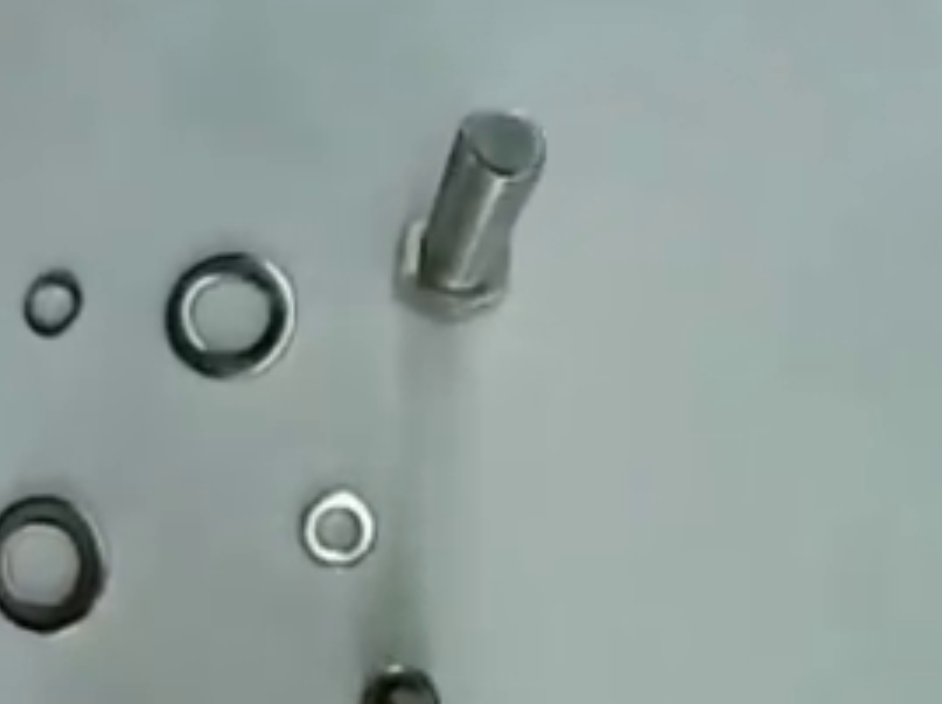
1. Give me the width of the small washer at (x=225, y=267), please.
1.4 inches.
